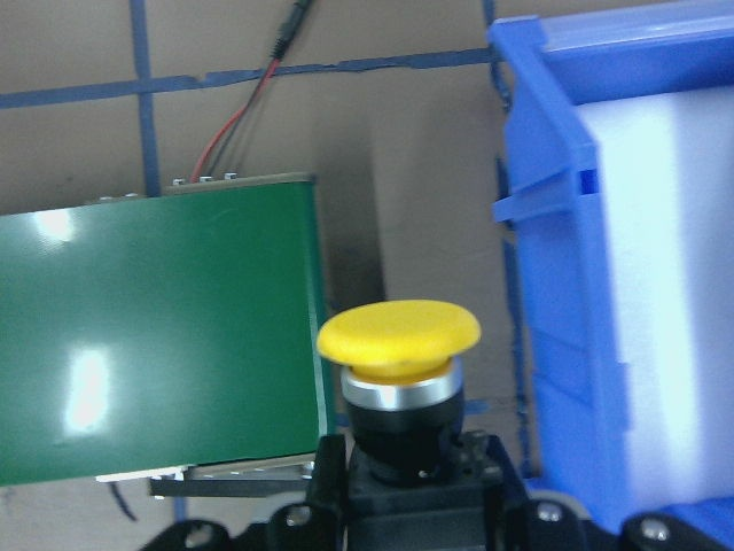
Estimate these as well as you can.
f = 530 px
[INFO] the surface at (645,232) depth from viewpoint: 34.0 cm
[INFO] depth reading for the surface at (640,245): 34.0 cm
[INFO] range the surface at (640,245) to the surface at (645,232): 0.9 cm
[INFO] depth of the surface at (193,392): 29.6 cm
